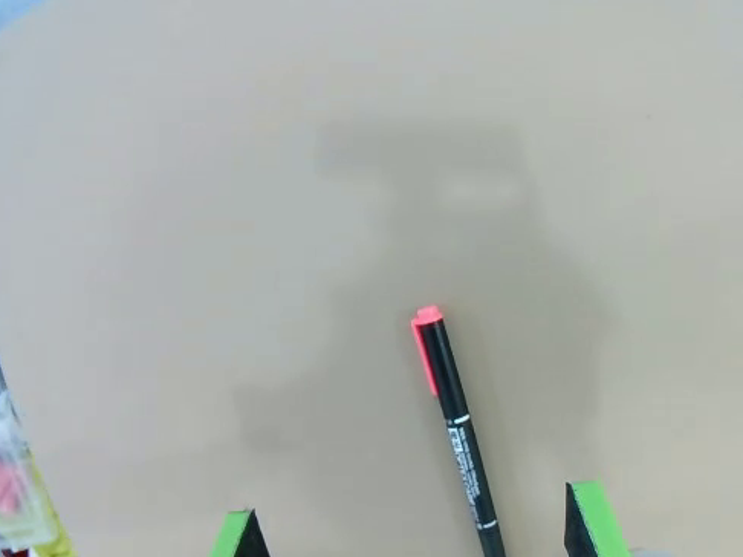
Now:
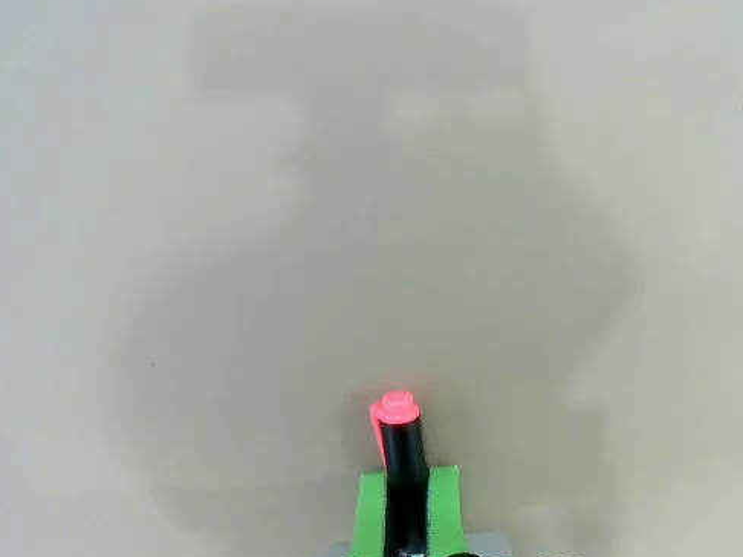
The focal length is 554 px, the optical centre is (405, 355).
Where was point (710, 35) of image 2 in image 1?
[616, 80]
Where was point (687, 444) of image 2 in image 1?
[635, 354]
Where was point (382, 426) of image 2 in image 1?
[419, 328]
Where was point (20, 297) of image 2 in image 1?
[185, 252]
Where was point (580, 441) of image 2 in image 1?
[554, 347]
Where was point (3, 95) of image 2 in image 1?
[183, 124]
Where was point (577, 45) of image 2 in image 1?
[530, 95]
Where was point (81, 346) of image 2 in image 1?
[226, 284]
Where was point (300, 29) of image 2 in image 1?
[371, 94]
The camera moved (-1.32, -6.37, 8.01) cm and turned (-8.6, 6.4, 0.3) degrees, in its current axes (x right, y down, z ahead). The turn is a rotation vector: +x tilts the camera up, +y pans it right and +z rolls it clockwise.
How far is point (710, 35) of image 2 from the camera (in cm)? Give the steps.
Same point in image 1: (616, 80)
Lens distortion: too large to triangulate
Depth by eye: about 11.3 cm
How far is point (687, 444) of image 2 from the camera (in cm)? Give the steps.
Same point in image 1: (635, 354)
Lens distortion: too large to triangulate
Depth by eye: about 15.6 cm
